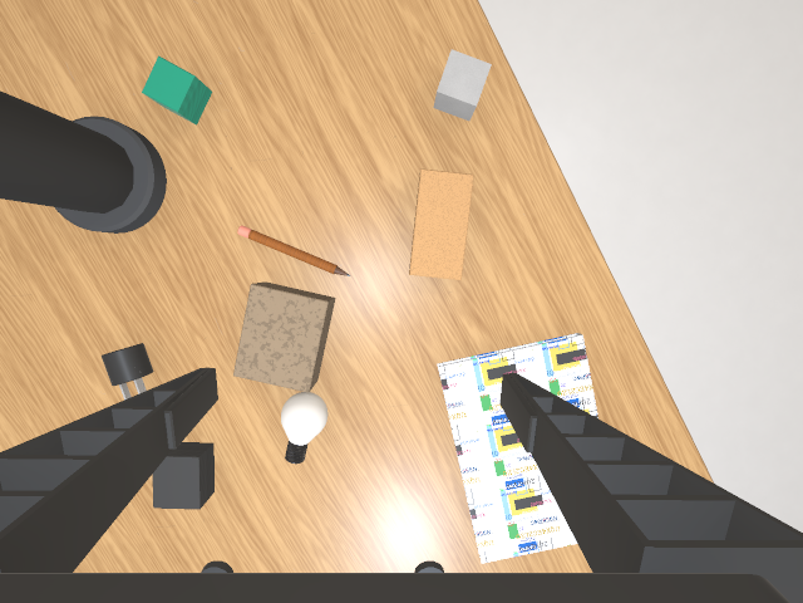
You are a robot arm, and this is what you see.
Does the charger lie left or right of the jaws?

left

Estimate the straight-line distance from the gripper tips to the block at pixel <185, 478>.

26.9 centimetres

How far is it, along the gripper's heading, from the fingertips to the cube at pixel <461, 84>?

18.8 centimetres

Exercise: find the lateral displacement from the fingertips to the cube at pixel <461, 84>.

right by 6.5 centimetres

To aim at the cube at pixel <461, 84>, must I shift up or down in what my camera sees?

up

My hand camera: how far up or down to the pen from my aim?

up by 2.8 centimetres

